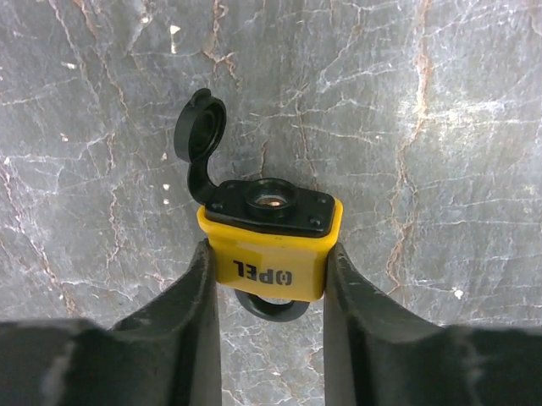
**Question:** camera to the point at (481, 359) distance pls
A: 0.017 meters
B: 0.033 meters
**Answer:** B

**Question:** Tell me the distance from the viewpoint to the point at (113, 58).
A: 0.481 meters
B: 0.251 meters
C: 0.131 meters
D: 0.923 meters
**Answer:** C

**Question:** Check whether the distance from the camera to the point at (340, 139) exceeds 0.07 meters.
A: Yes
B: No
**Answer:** A

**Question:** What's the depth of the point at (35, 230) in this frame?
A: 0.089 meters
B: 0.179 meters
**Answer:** B

